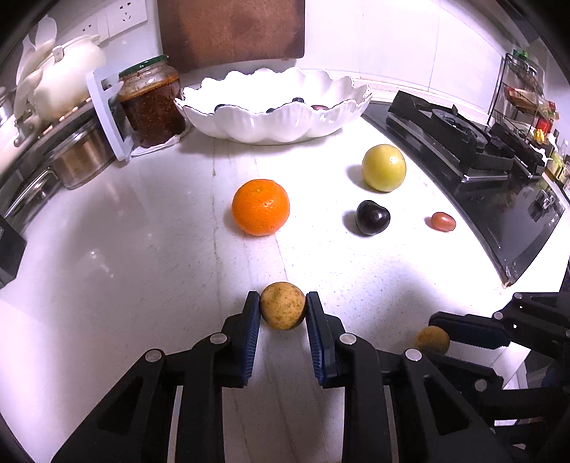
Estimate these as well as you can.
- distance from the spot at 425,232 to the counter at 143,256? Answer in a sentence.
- Taking depth into account, the spot at 425,232 and the counter at 143,256 are 0.256 m apart.
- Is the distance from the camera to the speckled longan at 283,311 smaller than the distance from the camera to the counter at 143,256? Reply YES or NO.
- YES
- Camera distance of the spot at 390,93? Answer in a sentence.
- Along the camera's viewing axis, the spot at 390,93 is 0.418 m out.
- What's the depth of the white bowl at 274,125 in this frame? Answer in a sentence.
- The distance from the camera to the white bowl at 274,125 comes out to 0.199 m.
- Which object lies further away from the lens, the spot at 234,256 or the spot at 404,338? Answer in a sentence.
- Of the spot at 234,256 and the spot at 404,338, the one with the larger depth is the spot at 234,256.
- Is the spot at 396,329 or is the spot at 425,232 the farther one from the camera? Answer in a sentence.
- Of the spot at 396,329 and the spot at 425,232, the camera is farther from the spot at 425,232.
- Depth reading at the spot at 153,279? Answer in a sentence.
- The distance from the camera to the spot at 153,279 is 0.151 m.
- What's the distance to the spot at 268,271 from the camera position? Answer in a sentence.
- From the lens, the spot at 268,271 is about 0.155 m away.
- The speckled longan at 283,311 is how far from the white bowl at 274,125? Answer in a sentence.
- Going straight from the white bowl at 274,125 to the speckled longan at 283,311 covers 0.179 m.
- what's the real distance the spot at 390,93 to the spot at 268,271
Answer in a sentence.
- A string stretched from the spot at 390,93 to the spot at 268,271 would measure 0.560 m.
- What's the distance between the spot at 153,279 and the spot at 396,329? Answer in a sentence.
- A straight line from the spot at 153,279 to the spot at 396,329 would be 0.183 m long.
